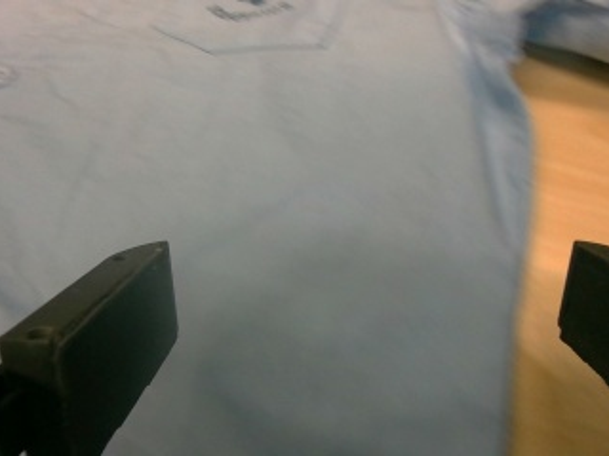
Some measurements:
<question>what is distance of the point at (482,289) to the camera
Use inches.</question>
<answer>4.3 inches</answer>
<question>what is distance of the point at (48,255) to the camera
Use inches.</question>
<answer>5.3 inches</answer>
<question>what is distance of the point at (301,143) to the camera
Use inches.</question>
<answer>5.8 inches</answer>
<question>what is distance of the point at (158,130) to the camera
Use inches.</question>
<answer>6.3 inches</answer>
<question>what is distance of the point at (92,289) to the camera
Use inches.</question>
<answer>2.7 inches</answer>
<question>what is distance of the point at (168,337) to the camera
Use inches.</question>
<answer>3.2 inches</answer>
